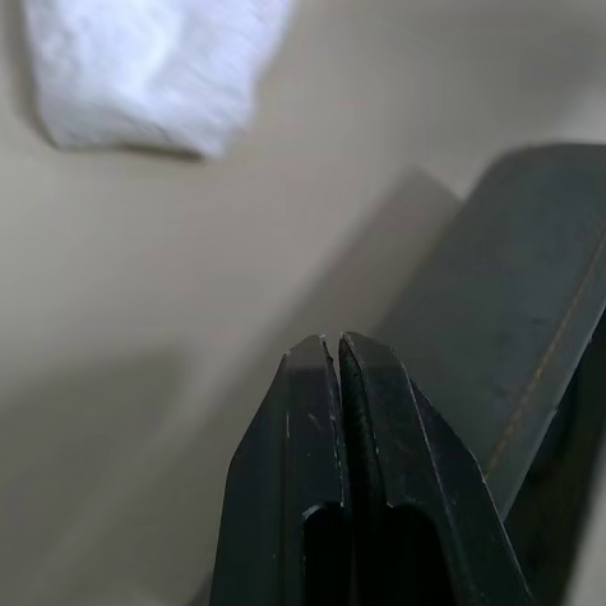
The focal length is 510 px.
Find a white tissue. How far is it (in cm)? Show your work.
Location: (147, 73)
Opposite edges: (36, 78), (257, 78)
Size in the image = 257 − 36 = 221 px
Real size ≈ 6.4 cm
Depth = focal length × real size ÷ size in the image = 510 × 6.4 ÷ 221 = 14.8 cm
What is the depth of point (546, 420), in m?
0.088
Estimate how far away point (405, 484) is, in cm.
6.0
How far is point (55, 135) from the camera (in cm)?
14.1
